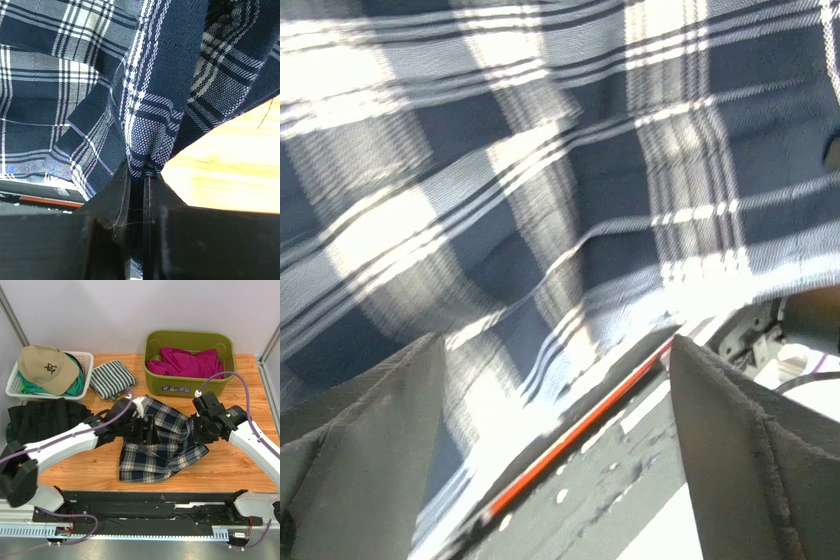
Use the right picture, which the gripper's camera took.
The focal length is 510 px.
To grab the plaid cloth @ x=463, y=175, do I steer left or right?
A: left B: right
A
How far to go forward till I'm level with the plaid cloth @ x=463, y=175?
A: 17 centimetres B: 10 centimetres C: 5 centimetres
B
